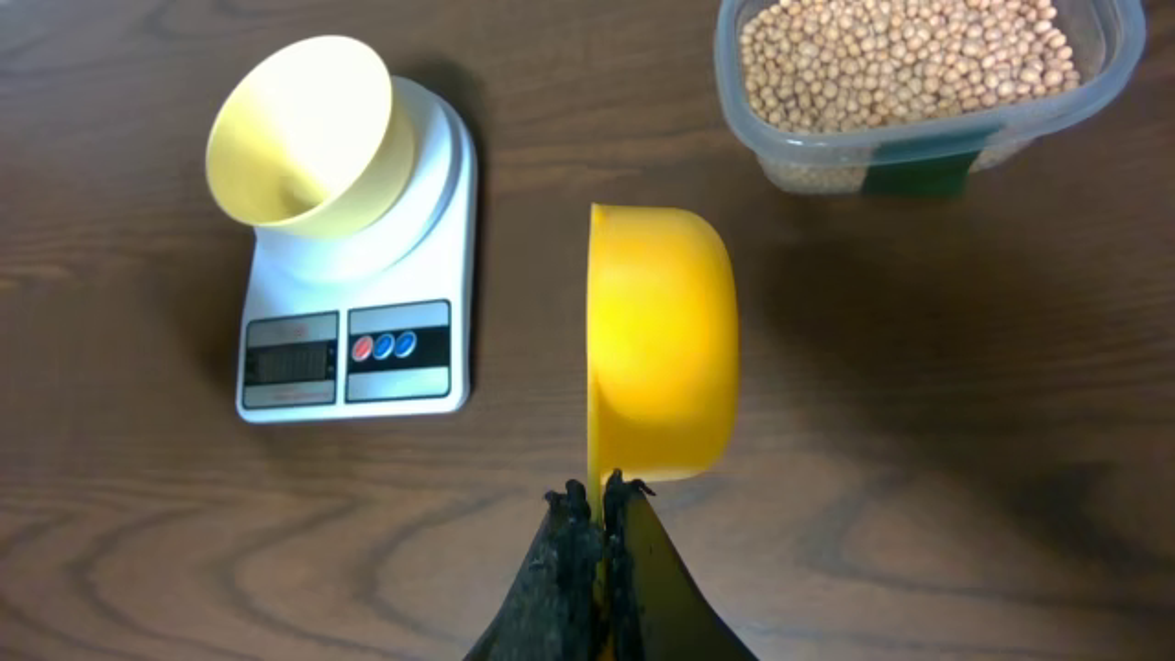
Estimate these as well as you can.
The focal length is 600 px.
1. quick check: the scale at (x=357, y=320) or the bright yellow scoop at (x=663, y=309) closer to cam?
Going with the bright yellow scoop.
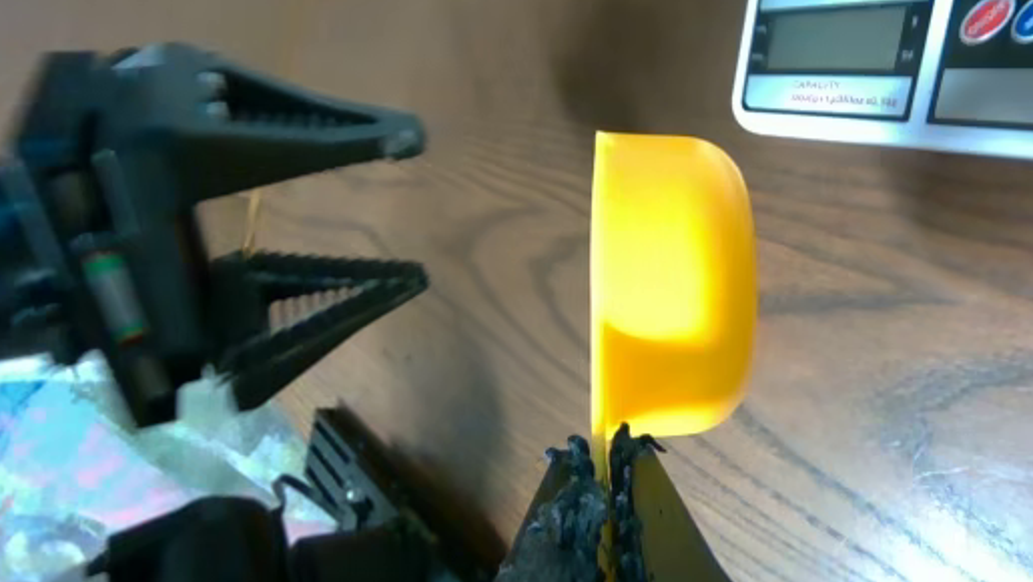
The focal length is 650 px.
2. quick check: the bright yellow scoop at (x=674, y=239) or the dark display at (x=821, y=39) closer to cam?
Going with the bright yellow scoop.
